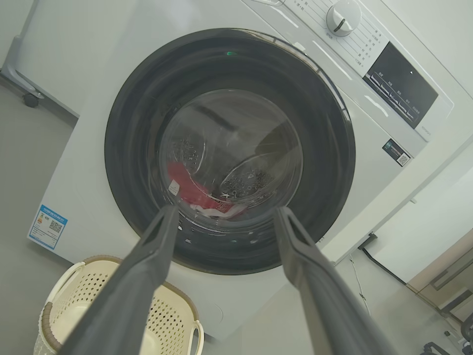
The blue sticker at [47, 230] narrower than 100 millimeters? Yep
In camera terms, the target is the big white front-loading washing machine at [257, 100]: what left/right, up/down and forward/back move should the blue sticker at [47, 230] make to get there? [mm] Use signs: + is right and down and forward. (426, -239, -84)
